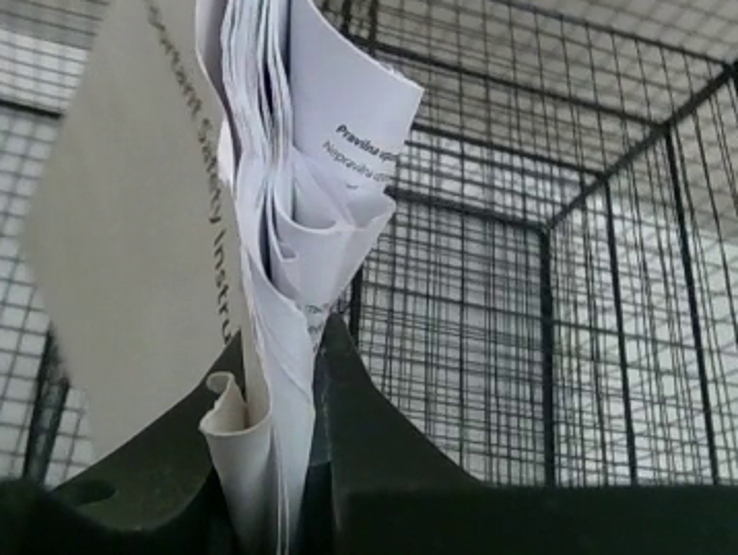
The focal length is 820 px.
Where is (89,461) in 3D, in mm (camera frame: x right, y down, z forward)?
(-149, 97, 431)

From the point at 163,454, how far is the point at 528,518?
0.058 m

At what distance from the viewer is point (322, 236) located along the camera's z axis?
9.8 centimetres

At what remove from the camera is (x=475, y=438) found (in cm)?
52.1

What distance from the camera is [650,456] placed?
1.814 ft

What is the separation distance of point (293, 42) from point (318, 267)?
2.8cm

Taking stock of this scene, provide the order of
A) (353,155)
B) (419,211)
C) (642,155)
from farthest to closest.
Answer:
1. (419,211)
2. (642,155)
3. (353,155)

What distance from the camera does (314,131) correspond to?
9.9cm

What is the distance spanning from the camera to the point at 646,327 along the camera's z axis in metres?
0.594

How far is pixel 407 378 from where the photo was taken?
520 millimetres

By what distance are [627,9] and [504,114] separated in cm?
11.6

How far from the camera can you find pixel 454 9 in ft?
1.580

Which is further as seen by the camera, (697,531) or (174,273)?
(174,273)

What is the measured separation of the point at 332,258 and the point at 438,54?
438 millimetres

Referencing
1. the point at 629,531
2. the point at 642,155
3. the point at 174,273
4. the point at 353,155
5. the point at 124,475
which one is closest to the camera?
the point at 629,531

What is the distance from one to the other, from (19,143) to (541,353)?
36.6 cm

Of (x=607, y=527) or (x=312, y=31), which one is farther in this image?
(x=312, y=31)

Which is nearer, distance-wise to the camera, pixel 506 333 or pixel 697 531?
pixel 697 531

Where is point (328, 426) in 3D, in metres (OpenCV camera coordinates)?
(-0.005, 0.017, 0.093)

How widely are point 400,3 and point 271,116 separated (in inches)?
16.19

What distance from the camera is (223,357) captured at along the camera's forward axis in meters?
0.120

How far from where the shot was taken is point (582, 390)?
0.556 m

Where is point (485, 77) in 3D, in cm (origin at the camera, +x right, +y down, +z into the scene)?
(7.5, -13.0, 52.5)
